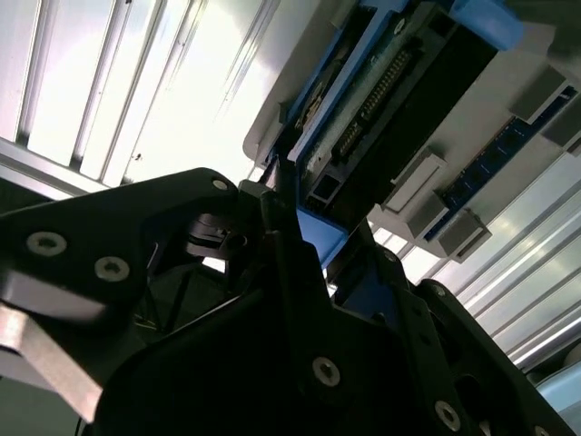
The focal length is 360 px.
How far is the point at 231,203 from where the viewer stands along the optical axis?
0.112 metres

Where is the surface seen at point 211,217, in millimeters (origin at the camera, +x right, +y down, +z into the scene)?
(-23, 1, 107)

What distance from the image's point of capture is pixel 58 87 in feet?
0.822

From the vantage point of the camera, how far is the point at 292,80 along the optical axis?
0.798ft

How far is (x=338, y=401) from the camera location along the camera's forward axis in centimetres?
6.2

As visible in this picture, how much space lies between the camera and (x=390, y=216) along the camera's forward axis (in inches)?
11.49

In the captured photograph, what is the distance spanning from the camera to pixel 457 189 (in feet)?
0.889

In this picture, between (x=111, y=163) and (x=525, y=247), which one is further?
(x=525, y=247)

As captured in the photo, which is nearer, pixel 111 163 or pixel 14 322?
pixel 14 322

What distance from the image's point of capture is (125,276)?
68 mm

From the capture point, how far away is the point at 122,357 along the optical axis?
65 mm

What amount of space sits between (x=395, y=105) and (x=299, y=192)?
0.044 metres

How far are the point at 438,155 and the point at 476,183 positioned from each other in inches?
1.33

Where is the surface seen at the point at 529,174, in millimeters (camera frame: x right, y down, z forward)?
(189, -32, 280)

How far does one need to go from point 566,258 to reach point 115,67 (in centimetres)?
41.1

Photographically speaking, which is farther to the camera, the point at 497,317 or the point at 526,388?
the point at 497,317

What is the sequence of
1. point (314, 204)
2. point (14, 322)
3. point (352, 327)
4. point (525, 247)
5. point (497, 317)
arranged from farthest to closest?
point (497, 317), point (525, 247), point (314, 204), point (352, 327), point (14, 322)

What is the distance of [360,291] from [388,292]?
0.74 inches

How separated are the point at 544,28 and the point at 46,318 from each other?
166 mm

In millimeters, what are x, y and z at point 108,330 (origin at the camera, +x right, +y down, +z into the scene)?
(-34, 21, 67)

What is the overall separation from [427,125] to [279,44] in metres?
0.160

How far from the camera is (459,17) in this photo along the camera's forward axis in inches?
3.58

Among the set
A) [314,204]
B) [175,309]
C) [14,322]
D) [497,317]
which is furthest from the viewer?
[175,309]
